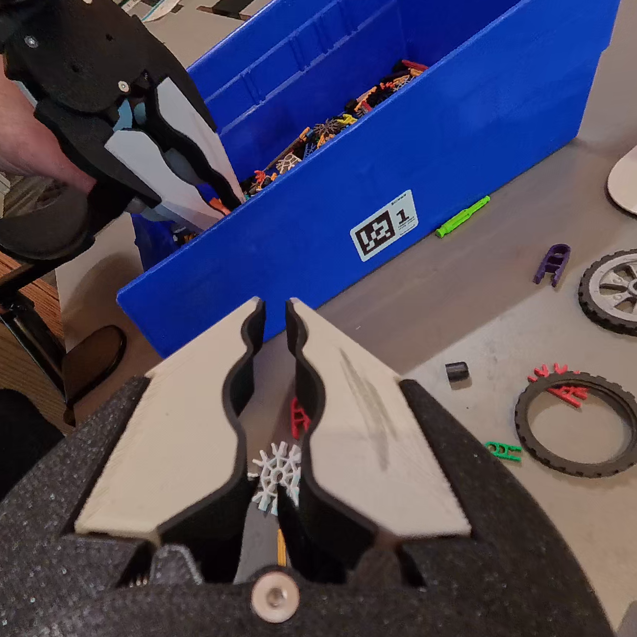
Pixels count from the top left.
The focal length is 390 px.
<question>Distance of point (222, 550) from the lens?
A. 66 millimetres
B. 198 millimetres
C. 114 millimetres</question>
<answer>B</answer>
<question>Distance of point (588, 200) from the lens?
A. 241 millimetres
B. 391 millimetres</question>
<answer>A</answer>
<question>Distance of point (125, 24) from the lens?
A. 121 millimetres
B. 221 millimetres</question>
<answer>B</answer>
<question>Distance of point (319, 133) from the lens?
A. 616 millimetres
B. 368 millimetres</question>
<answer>B</answer>
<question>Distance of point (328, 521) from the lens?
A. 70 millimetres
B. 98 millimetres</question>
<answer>A</answer>
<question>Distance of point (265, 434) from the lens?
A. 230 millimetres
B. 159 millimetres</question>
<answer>A</answer>
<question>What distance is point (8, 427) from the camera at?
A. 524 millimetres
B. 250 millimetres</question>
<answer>B</answer>
